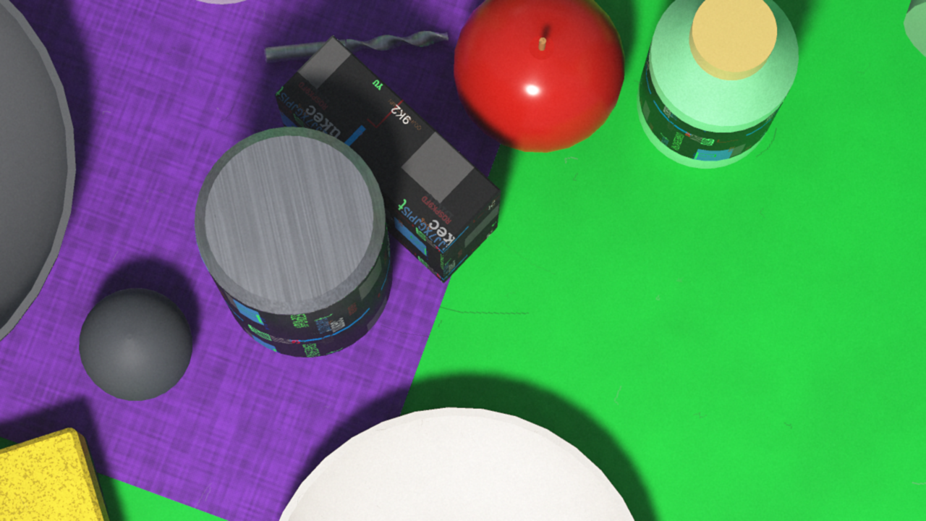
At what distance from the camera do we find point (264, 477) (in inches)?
40.42

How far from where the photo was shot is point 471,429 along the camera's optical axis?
1.007 m

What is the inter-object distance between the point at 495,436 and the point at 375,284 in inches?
3.43

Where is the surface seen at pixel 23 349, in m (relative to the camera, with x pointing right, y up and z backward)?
(-0.170, -0.035, -1.035)

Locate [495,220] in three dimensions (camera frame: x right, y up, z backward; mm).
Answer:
(12, 15, -1020)

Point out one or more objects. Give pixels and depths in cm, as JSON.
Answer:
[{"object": "ball", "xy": [135, 344], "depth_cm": 99.2}]

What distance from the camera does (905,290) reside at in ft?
3.418

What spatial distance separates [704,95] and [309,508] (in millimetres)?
214

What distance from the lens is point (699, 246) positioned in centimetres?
104.4

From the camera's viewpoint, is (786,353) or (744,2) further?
(786,353)

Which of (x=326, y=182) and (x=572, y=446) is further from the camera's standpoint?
(x=572, y=446)

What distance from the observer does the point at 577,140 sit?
3.336 feet

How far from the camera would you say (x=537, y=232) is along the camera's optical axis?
3.428ft

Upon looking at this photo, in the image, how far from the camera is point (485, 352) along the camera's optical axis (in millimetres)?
1037

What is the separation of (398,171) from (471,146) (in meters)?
0.086

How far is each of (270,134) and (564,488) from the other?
0.187m

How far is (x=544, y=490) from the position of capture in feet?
3.328
